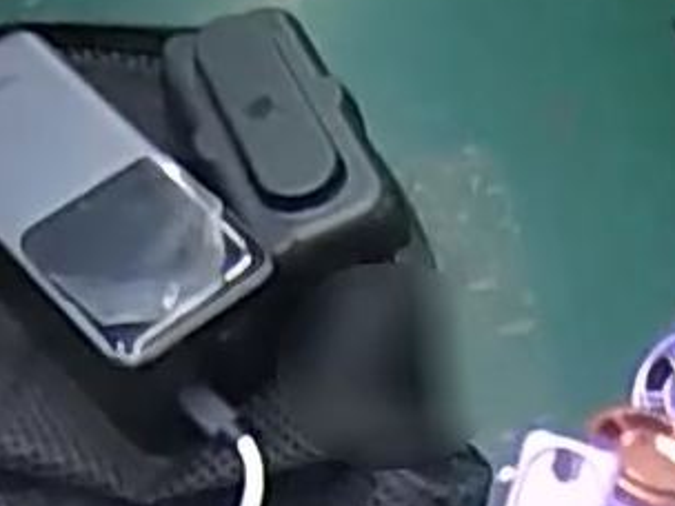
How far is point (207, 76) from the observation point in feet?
1.48

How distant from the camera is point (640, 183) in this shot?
480 mm

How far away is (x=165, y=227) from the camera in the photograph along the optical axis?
1.309ft

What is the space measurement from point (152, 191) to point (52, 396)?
6.5 centimetres

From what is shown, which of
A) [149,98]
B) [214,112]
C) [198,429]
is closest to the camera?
[198,429]

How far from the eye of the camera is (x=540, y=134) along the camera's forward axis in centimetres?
48.4

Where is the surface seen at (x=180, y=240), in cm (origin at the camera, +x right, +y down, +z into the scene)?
(-4.3, -0.3, 39.5)

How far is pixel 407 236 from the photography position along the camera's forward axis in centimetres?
43.1

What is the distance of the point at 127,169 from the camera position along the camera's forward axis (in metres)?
0.41

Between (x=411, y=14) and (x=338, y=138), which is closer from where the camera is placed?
(x=338, y=138)

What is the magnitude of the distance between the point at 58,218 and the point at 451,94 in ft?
0.50

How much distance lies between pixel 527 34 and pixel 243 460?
199 mm

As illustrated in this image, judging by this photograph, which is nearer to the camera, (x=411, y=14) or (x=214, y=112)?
(x=214, y=112)

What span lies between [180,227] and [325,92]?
2.97 inches

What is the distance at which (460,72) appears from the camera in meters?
0.50

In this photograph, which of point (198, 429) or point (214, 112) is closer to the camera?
point (198, 429)

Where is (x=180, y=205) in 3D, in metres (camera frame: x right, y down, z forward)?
(-0.044, -0.013, 0.405)

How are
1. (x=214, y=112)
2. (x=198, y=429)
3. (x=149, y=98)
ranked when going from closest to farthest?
(x=198, y=429)
(x=214, y=112)
(x=149, y=98)

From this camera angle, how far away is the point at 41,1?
1.692 ft

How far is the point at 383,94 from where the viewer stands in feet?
1.61

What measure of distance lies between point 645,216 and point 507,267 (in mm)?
51

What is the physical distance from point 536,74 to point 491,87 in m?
0.02

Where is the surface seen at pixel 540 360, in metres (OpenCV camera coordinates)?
(0.062, 0.033, 0.442)
